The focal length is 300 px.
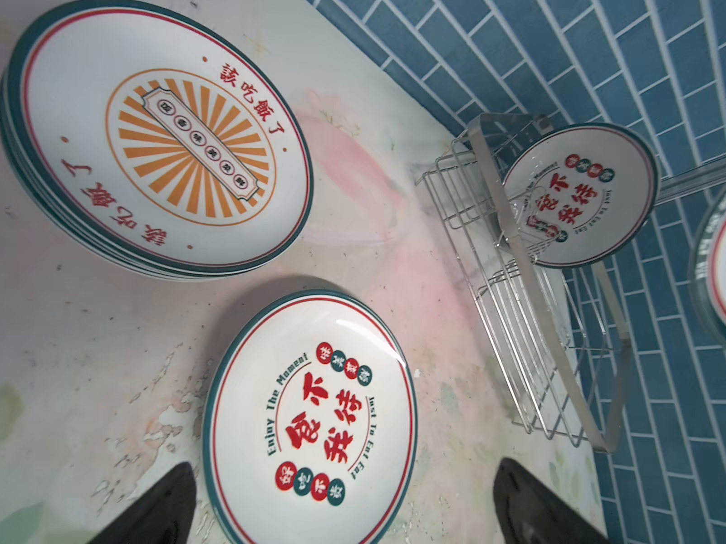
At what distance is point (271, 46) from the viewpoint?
33.7 cm

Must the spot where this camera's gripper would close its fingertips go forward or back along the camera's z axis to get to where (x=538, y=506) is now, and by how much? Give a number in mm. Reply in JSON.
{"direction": "back", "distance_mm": 17}

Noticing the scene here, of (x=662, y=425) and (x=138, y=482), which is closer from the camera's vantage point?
(x=138, y=482)

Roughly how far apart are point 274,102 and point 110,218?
0.159m

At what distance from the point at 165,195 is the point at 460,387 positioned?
37.7 cm

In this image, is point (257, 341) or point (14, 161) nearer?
point (14, 161)

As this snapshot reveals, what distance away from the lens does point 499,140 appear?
2.071ft

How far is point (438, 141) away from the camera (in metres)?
0.531

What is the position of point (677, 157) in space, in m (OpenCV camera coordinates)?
(0.622, -0.210, 0.672)

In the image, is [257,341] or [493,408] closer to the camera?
[257,341]

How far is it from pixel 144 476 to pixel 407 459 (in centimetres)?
21.4

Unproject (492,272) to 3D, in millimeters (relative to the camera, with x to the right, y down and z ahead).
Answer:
(221, 4, 541)

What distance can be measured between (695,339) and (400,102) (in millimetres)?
722

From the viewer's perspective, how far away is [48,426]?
149 mm

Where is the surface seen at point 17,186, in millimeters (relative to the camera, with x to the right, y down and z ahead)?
(-204, -48, 171)

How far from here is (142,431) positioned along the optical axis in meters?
0.175

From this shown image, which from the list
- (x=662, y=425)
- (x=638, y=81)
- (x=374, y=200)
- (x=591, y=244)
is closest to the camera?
(x=374, y=200)

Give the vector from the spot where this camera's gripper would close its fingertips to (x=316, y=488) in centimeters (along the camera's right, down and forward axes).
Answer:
(-3.1, 10.6, 14.4)

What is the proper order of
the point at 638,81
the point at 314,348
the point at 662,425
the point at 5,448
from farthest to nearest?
the point at 662,425 > the point at 638,81 > the point at 314,348 > the point at 5,448

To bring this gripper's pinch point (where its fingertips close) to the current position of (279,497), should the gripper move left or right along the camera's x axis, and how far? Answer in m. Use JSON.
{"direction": "left", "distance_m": 0.056}

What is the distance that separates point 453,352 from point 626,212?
319mm

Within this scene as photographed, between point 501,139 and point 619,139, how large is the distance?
0.660 feet

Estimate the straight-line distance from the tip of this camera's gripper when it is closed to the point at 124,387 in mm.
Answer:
166

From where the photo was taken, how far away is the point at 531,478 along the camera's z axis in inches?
3.20

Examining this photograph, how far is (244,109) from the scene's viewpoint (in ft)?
0.832

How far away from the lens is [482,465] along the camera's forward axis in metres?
0.387

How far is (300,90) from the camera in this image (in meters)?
0.348
